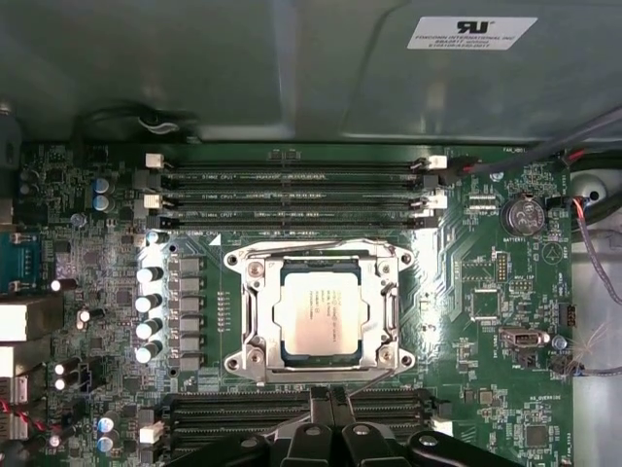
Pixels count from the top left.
The distance between the camera and the cpu cover @ 389,268 comes out to 21 cm.
Measured from the camera, the point at 287,291 is 20 cm away.
Looking through the camera, the point at 316,146 is about 21 cm away.
The distance from the camera to the point at 318,255 is 21 cm.
From where the picture was taken, the point at 490,205 is about 21 cm away.
